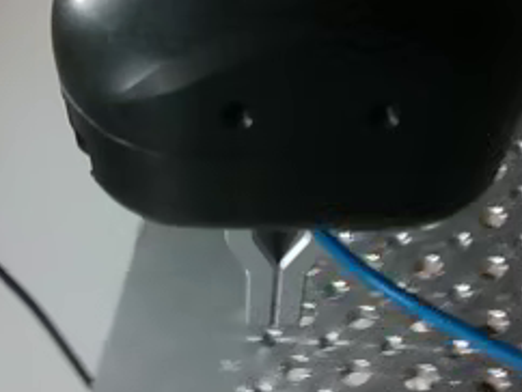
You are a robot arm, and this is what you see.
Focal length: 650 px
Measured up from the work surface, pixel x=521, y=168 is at 0.0 centimeters.
